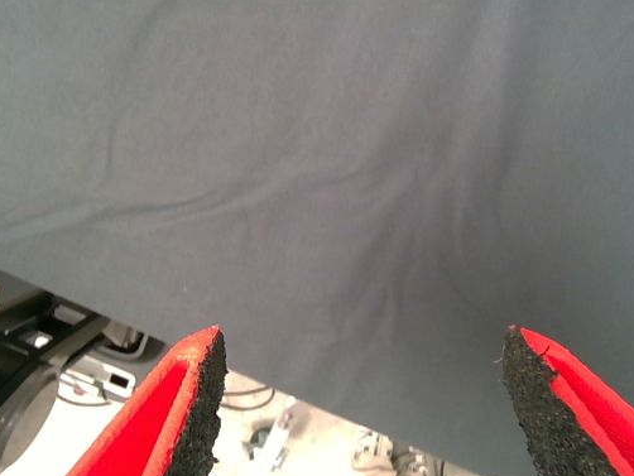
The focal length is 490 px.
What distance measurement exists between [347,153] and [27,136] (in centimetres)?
16.5

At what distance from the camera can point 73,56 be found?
23.2 cm

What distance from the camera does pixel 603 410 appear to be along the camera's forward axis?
0.073m

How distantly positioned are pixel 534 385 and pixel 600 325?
0.214m

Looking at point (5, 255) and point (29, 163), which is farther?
point (5, 255)

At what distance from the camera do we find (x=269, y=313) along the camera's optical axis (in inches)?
10.86

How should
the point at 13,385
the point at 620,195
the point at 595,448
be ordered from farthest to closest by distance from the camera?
the point at 13,385 > the point at 620,195 > the point at 595,448

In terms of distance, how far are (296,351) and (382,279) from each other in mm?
67

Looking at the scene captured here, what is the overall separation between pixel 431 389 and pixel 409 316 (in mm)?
51

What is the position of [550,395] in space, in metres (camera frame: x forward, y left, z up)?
(0.080, -0.038, -0.026)

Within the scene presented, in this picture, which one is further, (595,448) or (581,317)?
(581,317)

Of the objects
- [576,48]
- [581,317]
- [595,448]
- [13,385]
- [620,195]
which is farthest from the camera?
[13,385]

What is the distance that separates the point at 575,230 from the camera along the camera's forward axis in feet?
0.807

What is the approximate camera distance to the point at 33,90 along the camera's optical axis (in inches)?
9.42

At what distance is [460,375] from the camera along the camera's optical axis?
28.1 centimetres

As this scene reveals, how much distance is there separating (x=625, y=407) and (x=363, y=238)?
0.185m

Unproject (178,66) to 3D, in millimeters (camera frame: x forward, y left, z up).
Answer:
(230, 66, 82)

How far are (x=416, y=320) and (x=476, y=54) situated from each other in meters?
0.140

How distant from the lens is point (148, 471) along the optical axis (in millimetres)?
64

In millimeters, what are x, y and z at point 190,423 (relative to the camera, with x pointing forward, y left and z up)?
(75, 19, -28)

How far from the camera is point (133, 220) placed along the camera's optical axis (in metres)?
0.261

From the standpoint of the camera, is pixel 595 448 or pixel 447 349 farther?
pixel 447 349

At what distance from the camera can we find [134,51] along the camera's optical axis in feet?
0.751
